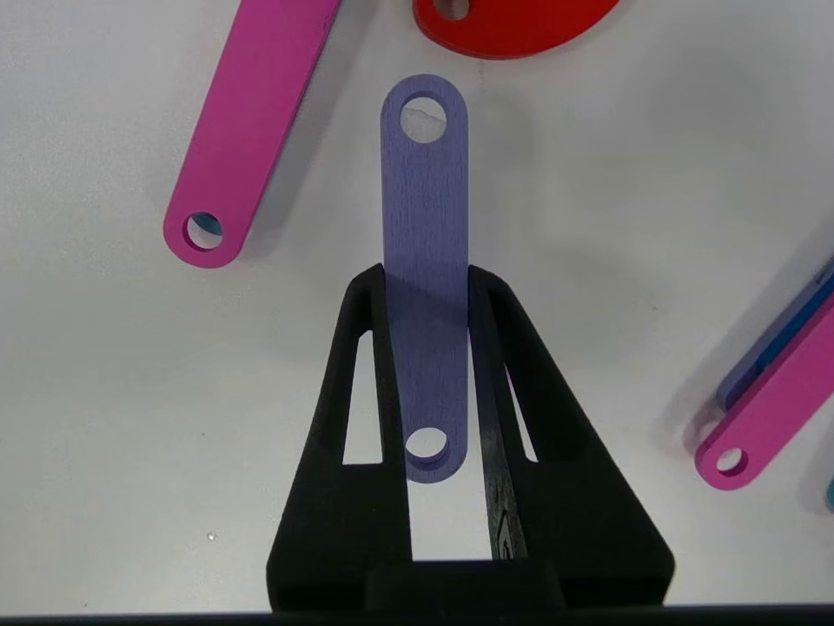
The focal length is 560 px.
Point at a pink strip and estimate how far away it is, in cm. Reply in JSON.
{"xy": [279, 27], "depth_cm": 12.8}
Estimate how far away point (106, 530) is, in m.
0.171
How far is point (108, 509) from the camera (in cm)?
17.0
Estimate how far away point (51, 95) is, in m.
0.137
